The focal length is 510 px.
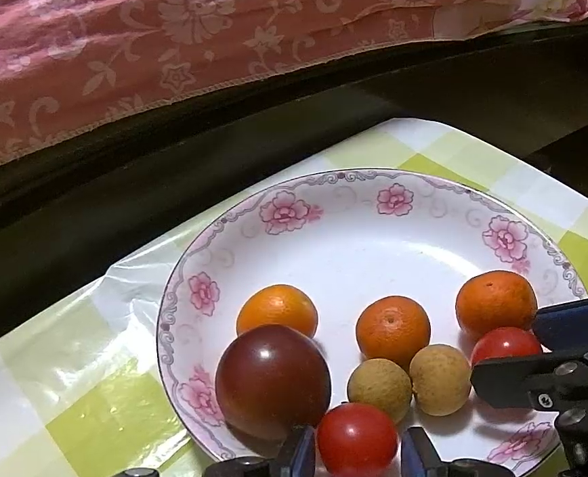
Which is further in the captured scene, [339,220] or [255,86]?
[255,86]

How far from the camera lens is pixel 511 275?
194 millimetres

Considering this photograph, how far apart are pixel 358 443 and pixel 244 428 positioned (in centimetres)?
3.9

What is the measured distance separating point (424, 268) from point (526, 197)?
0.337 ft

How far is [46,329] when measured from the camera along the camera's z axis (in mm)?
229

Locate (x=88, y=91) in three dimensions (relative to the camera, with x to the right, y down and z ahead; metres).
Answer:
(-0.105, -0.078, 0.235)

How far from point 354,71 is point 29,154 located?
21.3 centimetres

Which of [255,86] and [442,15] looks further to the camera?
[442,15]

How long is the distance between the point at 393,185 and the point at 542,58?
32.3cm

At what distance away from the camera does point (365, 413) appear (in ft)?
0.515

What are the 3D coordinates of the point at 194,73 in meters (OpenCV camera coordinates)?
(-0.057, -0.094, 0.270)

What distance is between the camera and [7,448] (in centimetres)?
18.5

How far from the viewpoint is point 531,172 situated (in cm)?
31.1

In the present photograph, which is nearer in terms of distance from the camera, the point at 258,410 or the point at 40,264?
the point at 258,410

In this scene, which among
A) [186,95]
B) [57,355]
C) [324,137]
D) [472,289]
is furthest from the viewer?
[324,137]

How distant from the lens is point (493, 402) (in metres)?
0.153

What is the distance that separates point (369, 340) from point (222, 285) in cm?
7.6

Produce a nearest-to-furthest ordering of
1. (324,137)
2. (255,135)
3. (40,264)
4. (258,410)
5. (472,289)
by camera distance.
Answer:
(258,410) → (472,289) → (40,264) → (255,135) → (324,137)

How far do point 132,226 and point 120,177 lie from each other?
31mm

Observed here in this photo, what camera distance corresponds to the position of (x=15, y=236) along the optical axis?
0.759 feet

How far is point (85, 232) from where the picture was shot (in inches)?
10.10

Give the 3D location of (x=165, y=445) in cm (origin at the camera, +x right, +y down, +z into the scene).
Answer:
(-5.4, 8.2, 18.8)

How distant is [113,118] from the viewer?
9.84 inches
